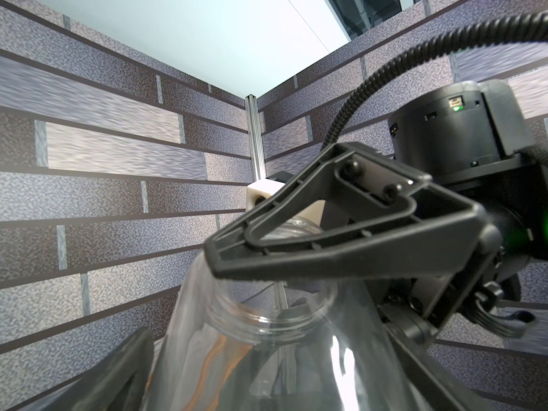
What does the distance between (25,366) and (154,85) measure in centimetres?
58.1

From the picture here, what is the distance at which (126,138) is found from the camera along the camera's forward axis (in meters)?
0.505

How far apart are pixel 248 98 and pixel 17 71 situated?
0.610 metres

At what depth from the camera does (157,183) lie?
0.548 meters

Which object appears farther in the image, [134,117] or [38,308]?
[134,117]

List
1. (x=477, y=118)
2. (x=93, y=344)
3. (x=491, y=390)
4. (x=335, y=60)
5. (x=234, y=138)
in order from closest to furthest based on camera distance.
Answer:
1. (x=477, y=118)
2. (x=93, y=344)
3. (x=491, y=390)
4. (x=335, y=60)
5. (x=234, y=138)

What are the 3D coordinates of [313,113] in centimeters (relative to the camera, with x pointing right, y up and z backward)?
(12.2, 26.7, -72.7)

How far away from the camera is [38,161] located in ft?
1.240

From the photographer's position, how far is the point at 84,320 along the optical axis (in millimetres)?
398

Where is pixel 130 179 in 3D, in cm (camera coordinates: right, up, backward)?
(-32.1, 5.4, -49.9)

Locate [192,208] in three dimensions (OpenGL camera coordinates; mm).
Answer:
(-224, -7, -619)

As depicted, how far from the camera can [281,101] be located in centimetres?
79.7

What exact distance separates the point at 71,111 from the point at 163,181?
0.214 meters

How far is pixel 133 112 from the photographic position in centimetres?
52.7

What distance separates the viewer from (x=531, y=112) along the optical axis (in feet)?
1.532

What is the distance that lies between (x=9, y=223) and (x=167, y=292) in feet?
0.985

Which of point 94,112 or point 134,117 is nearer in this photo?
point 94,112

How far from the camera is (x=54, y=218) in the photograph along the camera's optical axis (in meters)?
0.385

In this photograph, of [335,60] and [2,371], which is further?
[335,60]

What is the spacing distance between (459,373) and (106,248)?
80.8 cm

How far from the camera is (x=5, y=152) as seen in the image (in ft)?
1.141

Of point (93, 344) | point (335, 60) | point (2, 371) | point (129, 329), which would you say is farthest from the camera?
point (335, 60)

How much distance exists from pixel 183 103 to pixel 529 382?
98.5 cm
